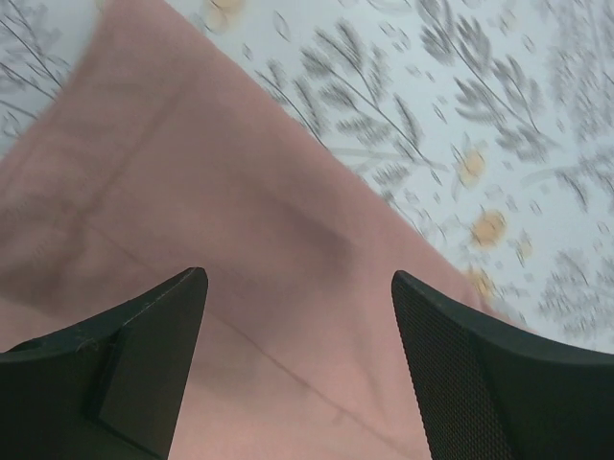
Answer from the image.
For this image, determine the depth of the point at (367, 170).
7.0 inches
is the point at (540, 219) nearer to camera compared to the point at (25, 43)
Answer yes or no.
no
Need the farther of the point at (407, 143) and the point at (169, 352) from the camera.
the point at (407, 143)
